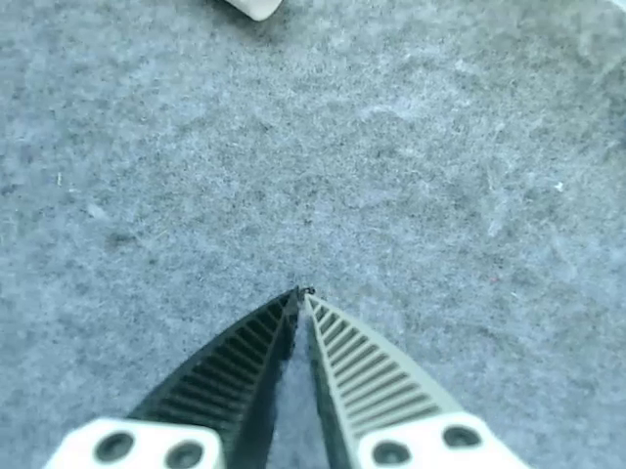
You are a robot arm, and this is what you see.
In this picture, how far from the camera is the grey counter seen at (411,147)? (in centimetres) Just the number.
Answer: 14
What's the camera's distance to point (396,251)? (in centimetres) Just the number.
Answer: 13
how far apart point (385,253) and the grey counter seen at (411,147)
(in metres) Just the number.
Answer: 0.03
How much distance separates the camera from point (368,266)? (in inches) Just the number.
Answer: 5
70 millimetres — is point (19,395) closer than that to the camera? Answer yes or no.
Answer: no
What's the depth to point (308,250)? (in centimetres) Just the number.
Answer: 14
